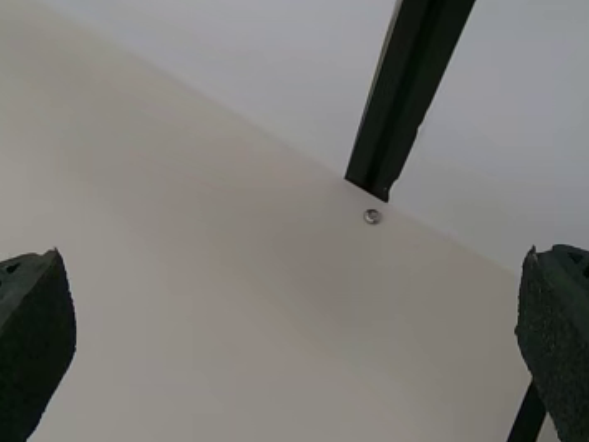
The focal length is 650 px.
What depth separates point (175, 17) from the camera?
1.651 ft

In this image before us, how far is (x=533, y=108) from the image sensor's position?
1.239 feet

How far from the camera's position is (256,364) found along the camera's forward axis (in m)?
0.43

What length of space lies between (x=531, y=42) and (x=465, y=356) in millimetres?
219

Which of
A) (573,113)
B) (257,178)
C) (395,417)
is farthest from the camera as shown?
(257,178)

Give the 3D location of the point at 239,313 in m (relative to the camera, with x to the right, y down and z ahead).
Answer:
(-0.037, 0.063, 0.450)

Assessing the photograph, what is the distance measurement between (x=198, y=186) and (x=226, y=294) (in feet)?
0.30

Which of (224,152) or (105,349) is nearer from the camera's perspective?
(105,349)

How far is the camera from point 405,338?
1.489 feet

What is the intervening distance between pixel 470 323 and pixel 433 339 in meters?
0.03

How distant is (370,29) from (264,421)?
255mm

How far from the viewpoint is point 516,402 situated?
0.44 m

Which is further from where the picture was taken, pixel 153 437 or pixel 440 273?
pixel 440 273

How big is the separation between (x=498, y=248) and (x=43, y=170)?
342 mm

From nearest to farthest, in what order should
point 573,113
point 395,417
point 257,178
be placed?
point 573,113
point 395,417
point 257,178

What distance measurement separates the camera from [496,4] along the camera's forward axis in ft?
1.13

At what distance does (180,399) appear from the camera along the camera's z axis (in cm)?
41.4

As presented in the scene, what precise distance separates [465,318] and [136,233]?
0.801 feet

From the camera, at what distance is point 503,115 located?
0.39 m

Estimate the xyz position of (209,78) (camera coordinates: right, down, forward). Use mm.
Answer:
(-67, -114, 531)

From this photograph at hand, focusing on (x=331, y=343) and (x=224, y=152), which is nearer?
(x=331, y=343)

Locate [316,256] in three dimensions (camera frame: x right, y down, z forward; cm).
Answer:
(1.6, 2.6, 48.0)

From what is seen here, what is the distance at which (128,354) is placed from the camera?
42.6 cm
